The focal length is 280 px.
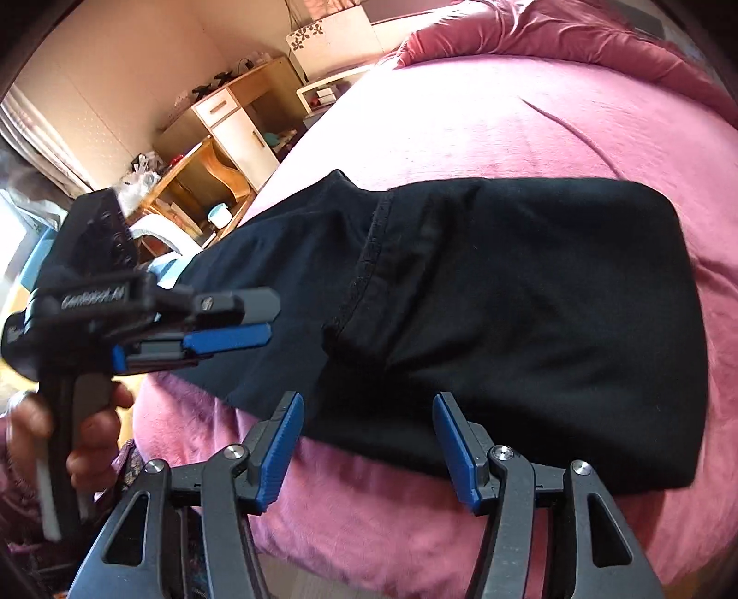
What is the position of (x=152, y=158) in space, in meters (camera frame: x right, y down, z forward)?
(-1.189, -0.910, 1.034)

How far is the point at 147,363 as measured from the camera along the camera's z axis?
0.150 m

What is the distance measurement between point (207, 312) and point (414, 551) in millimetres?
181

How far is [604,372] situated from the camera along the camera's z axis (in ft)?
0.372

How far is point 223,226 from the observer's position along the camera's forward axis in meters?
1.160

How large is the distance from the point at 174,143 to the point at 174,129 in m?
0.092

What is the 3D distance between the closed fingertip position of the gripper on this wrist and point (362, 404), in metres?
0.044

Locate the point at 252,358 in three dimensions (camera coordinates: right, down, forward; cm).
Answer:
(-9.7, 3.1, 22.7)

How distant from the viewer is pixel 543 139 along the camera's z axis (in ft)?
0.779

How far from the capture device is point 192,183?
123.4 centimetres

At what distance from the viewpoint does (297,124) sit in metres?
1.768

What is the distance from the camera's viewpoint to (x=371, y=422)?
0.163 m

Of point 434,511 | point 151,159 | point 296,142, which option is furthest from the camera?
point 296,142

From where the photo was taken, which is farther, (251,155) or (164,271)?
(251,155)

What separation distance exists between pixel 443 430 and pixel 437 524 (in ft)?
0.269

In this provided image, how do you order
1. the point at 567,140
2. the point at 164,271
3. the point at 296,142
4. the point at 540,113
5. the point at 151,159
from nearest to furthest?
the point at 567,140 < the point at 540,113 < the point at 164,271 < the point at 151,159 < the point at 296,142

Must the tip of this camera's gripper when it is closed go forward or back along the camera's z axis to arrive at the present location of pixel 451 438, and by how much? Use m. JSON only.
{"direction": "back", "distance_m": 0.039}

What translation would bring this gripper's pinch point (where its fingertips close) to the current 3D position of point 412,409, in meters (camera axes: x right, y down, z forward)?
(0.025, 0.015, 0.028)

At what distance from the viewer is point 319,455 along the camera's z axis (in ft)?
0.582

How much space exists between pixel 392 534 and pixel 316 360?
5.13 inches

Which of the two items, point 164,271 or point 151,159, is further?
point 151,159

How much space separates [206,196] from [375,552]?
1743 millimetres

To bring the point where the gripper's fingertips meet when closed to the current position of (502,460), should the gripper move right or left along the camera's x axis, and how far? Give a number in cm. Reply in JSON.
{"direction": "right", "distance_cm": 3.9}

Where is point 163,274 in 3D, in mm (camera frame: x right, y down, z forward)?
(-679, -159, 763)

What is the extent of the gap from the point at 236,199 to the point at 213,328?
141.7cm

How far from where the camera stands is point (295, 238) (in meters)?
0.269
